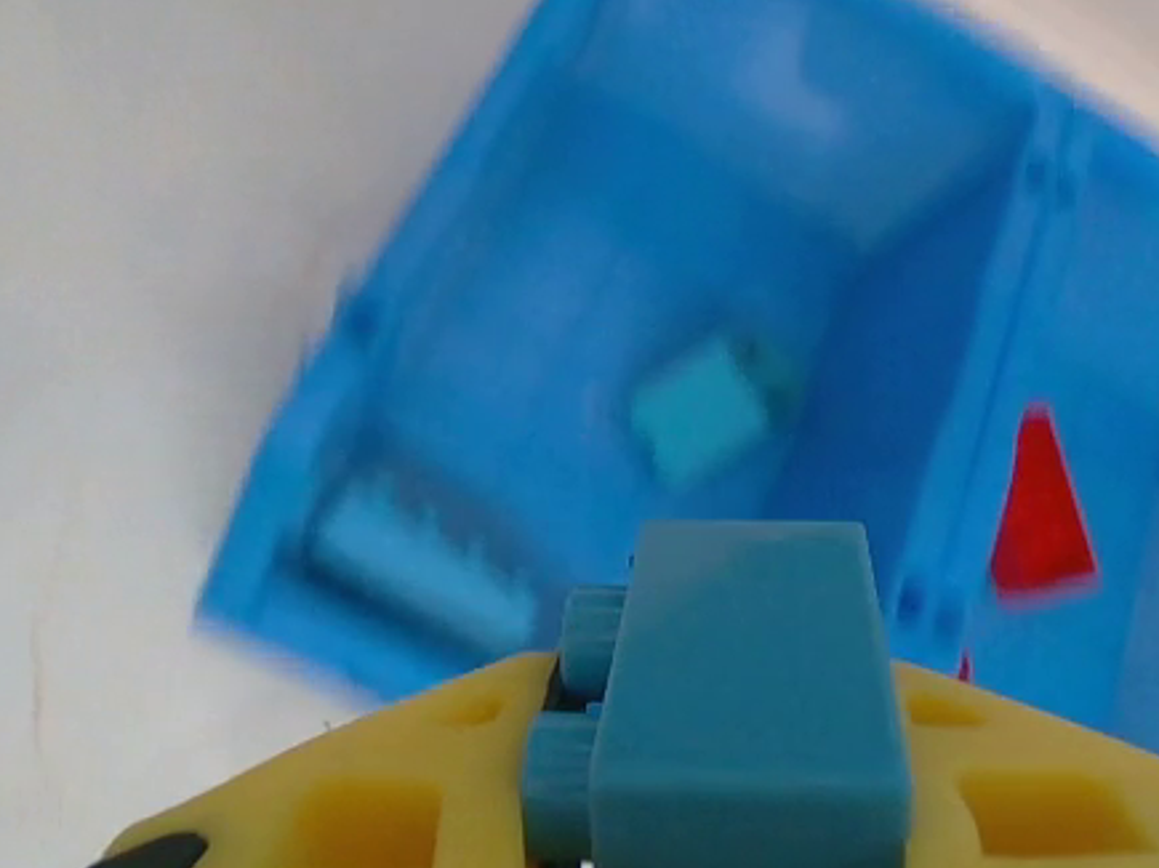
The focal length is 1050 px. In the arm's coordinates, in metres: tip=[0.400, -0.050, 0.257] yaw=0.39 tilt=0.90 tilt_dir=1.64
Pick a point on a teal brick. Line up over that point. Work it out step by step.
Teal brick: at (734, 714)
Where the gripper would land: (717, 715)
Gap right in the image ≈ -0.009 m
Gap up in the image ≈ -0.002 m
Image right, in the arm's axes = (cos(yaw), sin(yaw)) = (cos(0.39), sin(0.39)) = (0.925, 0.380)
Image up, in the arm's axes = (-sin(yaw), cos(yaw)) = (-0.380, 0.925)
Move = gap right × image right + gap up × image up = -0.009 × (0.925, 0.380) + (-0.002) × (-0.380, 0.925) = (-0.008, -0.005) m
New position = tip + move = (0.400, -0.050) + (-0.008, -0.005) = (0.392, -0.055) m
Length of the move = √((-0.008)² + (-0.005)²) = 0.009 m
Lined up already (within 0.02 m)? 0.009 < 0.02, so yes
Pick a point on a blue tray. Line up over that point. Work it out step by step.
Blue tray: at (419, 262)
Where the gripper would land: (717, 715)
Gap right in the image ≈ -0.021 m
Gap up in the image ≈ 0.099 m
Image right, in the arm's axes = (cos(yaw), sin(yaw)) = (cos(0.39), sin(0.39)) = (0.925, 0.380)
Image up, in the arm's axes = (-sin(yaw), cos(yaw)) = (-0.380, 0.925)
Move = gap right × image right + gap up × image up = -0.021 × (0.925, 0.380) + 0.099 × (-0.380, 0.925) = (-0.057, 0.084) m
New position = tip + move = (0.400, -0.050) + (-0.057, 0.084) = (0.343, 0.034) m
Length of the move = √((-0.057)² + 0.084²) = 0.102 m
Lined up already (within 0.02 m)? 0.102 ≥ 0.02, so no
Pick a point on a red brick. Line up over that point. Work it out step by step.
Red brick: at (1037, 509)
Where the gripper would land: (717, 715)
Gap right in the image ≈ 0.204 m
Gap up in the image ≈ 0.075 m
Image right, in the arm's axes = (cos(yaw), sin(yaw)) = (cos(0.39), sin(0.39)) = (0.925, 0.380)
Image up, in the arm's axes = (-sin(yaw), cos(yaw)) = (-0.380, 0.925)
Move = gap right × image right + gap up × image up = 0.204 × (0.925, 0.380) + 0.075 × (-0.380, 0.925) = (0.160, 0.147) m
New position = tip + move = (0.400, -0.050) + (0.160, 0.147) = (0.560, 0.097) m
Length of the move = √(0.160² + 0.147²) = 0.217 m
Lined up already (within 0.02 m)? 0.217 ≥ 0.02, so no
